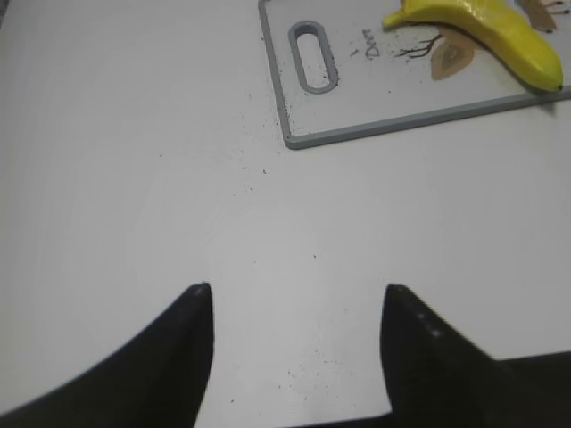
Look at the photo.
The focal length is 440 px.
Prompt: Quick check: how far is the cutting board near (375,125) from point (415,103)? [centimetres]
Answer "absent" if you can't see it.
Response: 4.7 cm

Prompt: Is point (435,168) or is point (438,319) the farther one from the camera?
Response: point (435,168)

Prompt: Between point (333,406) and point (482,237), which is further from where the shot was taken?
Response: point (482,237)

